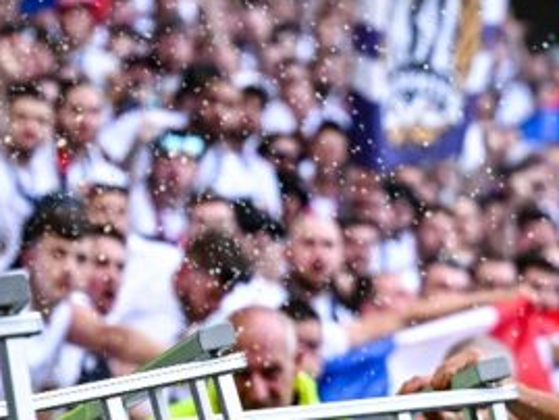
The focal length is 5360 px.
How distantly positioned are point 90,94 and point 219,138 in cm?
158

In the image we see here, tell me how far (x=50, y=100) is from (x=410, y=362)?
1.77 meters

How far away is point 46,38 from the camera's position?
1927 cm

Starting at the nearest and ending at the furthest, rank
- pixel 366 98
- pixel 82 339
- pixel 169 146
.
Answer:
1. pixel 82 339
2. pixel 169 146
3. pixel 366 98

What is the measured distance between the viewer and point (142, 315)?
17262mm

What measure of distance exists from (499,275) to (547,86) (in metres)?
7.08

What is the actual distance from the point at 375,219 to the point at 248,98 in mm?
814

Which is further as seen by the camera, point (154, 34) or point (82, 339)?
point (154, 34)

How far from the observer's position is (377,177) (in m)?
22.2

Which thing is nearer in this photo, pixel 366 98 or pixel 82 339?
pixel 82 339

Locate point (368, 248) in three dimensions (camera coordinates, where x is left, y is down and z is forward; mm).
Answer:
(-346, 149, 20768)

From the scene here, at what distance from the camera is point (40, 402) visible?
8.17m

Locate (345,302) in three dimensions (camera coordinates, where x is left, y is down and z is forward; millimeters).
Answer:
(-245, 340, 19720)

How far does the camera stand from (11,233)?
17.0 m

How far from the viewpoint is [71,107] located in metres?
18.5

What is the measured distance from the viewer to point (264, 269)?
59.3 feet

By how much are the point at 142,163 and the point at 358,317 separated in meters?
1.03

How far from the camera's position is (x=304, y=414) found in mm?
8867

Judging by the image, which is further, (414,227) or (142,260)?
(414,227)

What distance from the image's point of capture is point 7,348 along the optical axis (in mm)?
6682

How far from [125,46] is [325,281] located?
6.47ft

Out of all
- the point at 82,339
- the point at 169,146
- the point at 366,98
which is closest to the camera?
the point at 82,339

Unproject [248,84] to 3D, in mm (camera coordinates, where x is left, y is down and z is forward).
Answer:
(125, -506, 21556)
